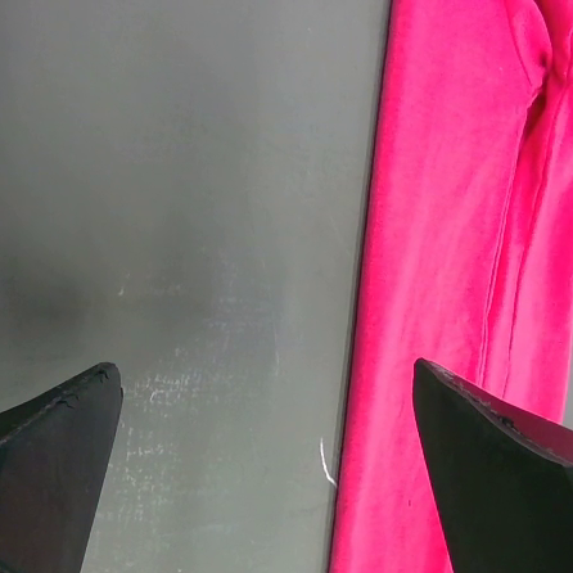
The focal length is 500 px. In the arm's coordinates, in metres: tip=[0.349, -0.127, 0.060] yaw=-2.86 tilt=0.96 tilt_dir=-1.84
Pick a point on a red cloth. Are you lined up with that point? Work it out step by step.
Red cloth: pixel (501, 89)
Where the gripper would land if lowered straight down: (192, 352)
Error right in the picture ≈ 0.174 m
Error up in the picture ≈ 0.122 m
Picture right, in the arm's axes = (cos(yaw), sin(yaw)) = (cos(-2.86), sin(-2.86)) = (-0.961, -0.278)
Picture up, in the arm's axes = (-sin(yaw), cos(yaw)) = (0.278, -0.961)
Move = error right × picture right + error up × picture up = 0.174 × (-0.961, -0.278) + 0.122 × (0.278, -0.961) = (-0.133, -0.166) m
Target = tip + move = (0.349, -0.127) + (-0.133, -0.166) = (0.216, -0.293) m
Distance to move = √((-0.133)² + (-0.166)²) = 0.213 m
Lined up (within 0.02 m)? 0.213 ≥ 0.02, so no
